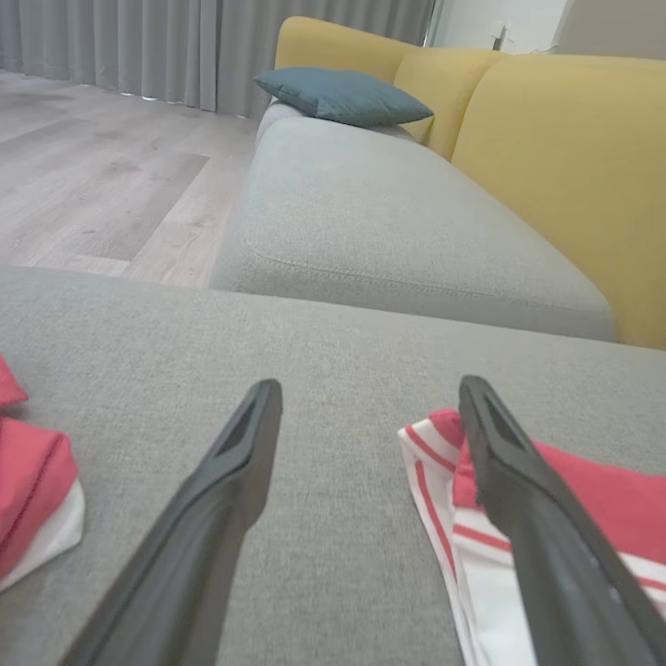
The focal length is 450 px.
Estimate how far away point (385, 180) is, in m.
0.81
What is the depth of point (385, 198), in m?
0.70
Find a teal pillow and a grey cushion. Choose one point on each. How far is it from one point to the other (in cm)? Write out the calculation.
Teal pillow: at (340, 95), depth ≈ 143.9 cm
Grey cushion: at (369, 229), depth ≈ 59.3 cm
Offset in the image plane ≈ 67.3 cm
Depth offset = 143.9 - 59.3 = 84.6 cm
Distance = √(offset in the image plane² + depth offset²) = √(67.3² + 84.6²) = 108.1 cm
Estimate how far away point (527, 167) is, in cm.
100.9
